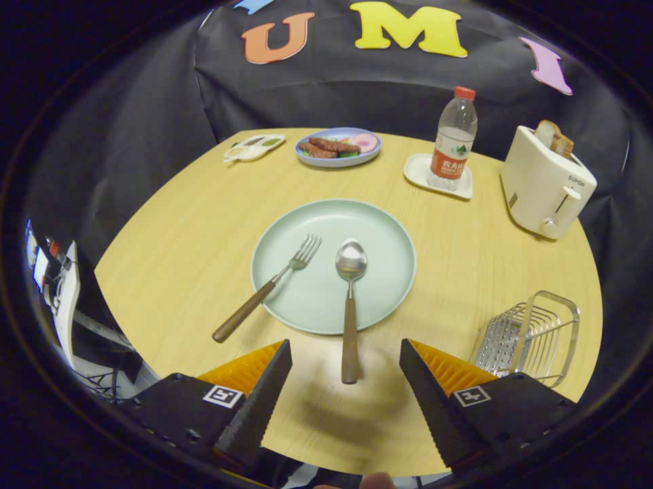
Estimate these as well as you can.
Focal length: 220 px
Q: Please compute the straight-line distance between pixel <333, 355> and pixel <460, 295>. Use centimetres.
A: ~17 centimetres
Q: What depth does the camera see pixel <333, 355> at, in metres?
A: ~0.20 metres
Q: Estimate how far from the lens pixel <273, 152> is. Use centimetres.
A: ~54 centimetres
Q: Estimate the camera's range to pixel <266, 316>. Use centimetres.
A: ~24 centimetres
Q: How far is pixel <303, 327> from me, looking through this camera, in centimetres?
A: ~21 centimetres
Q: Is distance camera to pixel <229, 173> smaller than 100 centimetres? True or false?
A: true
